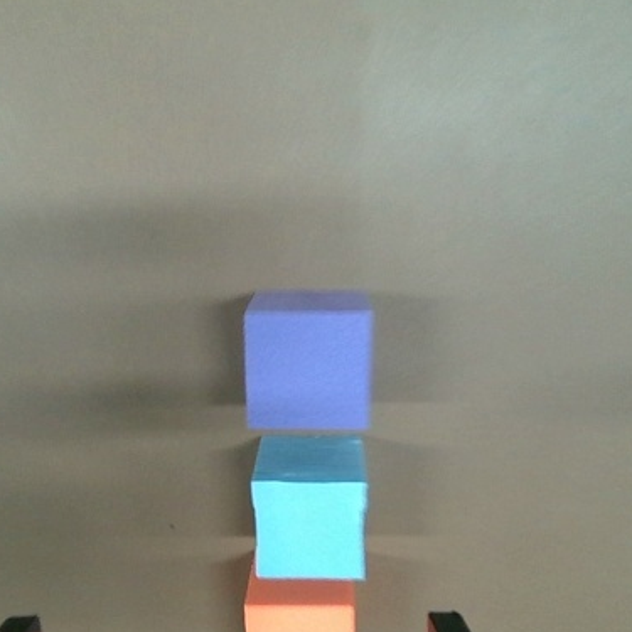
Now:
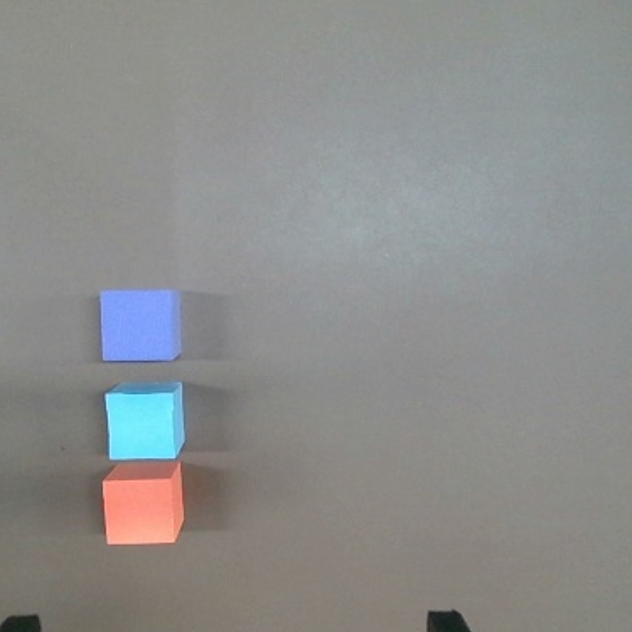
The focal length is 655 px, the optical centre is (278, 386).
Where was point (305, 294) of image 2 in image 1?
[577, 297]
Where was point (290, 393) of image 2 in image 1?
[532, 453]
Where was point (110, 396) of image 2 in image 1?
[262, 484]
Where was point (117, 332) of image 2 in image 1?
[271, 385]
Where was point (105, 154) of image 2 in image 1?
[235, 51]
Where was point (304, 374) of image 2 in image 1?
[558, 426]
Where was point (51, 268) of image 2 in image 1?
[145, 257]
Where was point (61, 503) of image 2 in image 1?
[170, 598]
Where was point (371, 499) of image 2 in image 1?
out of view
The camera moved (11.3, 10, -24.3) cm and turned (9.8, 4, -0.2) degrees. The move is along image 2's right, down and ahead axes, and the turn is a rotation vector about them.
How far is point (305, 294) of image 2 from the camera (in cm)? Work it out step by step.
Match in image 1: (577, 297)
Lens distortion: small
Corrected for the turn = (577, 297) rotated by (-9.8, -4, 0.2) degrees = (521, 411)
Disparity in x = 521 - 305 = 216 px
Pixels from centre = 521 - 278 = 243 px
Depth = (focal length * move right - pixels from centre * move ahead) / disparity = (655 * 11.3 - 243 * (-24.3)) / 216 = (7401.5 - (-5904.9)) / 216 = 13306.4 / 216 = 61.6 cm
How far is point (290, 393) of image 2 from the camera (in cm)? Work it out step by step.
Match in image 1: (532, 453)
Lens distortion: small
Corrected for the turn = (532, 453) rotated by (-9.8, -4, 0.2) degrees = (487, 567)
Disparity in x = 487 - 290 = 197 px
Pixels from centre = 487 - 278 = 209 px
Depth = (focal length * move right - pixels from centre * move ahead) / disparity = (655 * 11.3 - 209 * (-24.3)) / 197 = (7401.5 - (-5078.7)) / 197 = 12480.2 / 197 = 63.4 cm
